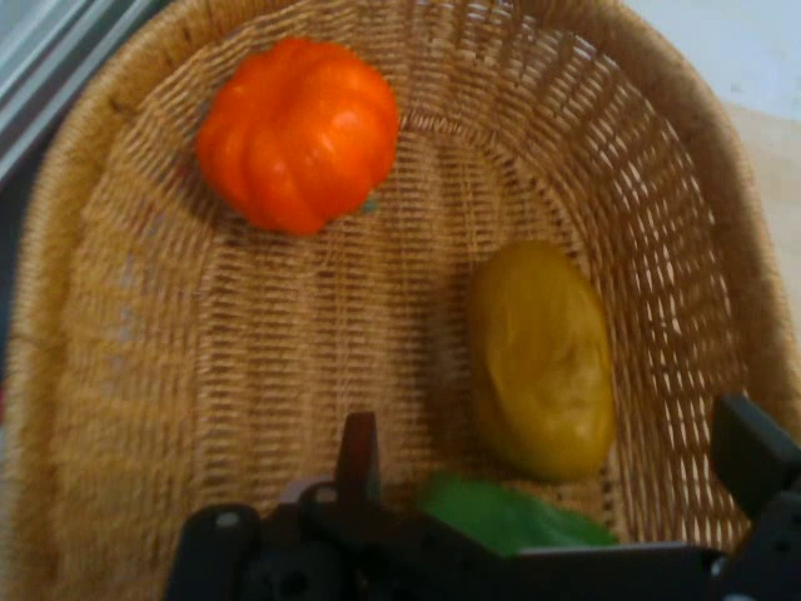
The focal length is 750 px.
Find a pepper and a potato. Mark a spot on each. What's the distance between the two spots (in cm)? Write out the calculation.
Pepper: at (506, 516), depth ~ 24.5 cm
Potato: at (541, 362), depth ~ 26.8 cm
Offset in the image plane ~ 5.0 cm
Depth offset = 26.8 - 24.5 = 2.3 cm
Total distance = sqrt(offset in the image plane**2 + depth offset**2) = sqrt(5.0**2 + 2.3**2) = 5.5 cm
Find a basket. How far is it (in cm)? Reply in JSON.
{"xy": [138, 412], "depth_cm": 29.4}
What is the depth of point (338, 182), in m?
0.288
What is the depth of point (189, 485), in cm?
29.6
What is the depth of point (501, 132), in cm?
35.7
